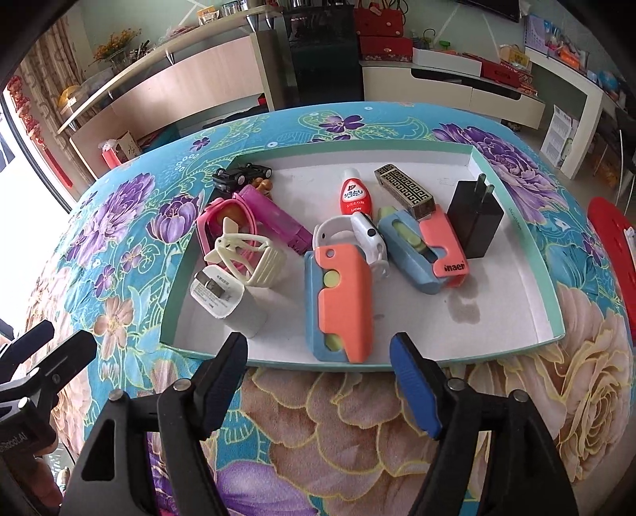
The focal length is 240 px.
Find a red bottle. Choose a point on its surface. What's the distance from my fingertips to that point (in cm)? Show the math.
Where the fingertips would meet: pixel (318, 340), depth ≈ 12.9 cm
Red bottle: pixel (354, 194), depth ≈ 20.3 cm
Forward = object depth − fingertip depth = 20.3 − 12.9 = 7.4 cm
Right of the fingertips ≈ 3.2 cm
Down from the fingertips ≈ -10.5 cm
Total distance = √(forward² + right² + down²) = √(7.4² + 3.2² + (-10.5)²) = 13.2 cm
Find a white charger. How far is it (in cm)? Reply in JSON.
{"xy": [227, 298], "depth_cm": 14.3}
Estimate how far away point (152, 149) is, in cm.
120.1
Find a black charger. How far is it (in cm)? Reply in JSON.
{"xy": [475, 214], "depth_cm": 14.0}
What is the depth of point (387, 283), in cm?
17.6
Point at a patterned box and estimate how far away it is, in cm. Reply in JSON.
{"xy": [405, 190], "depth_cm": 18.6}
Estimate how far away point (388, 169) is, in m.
0.219
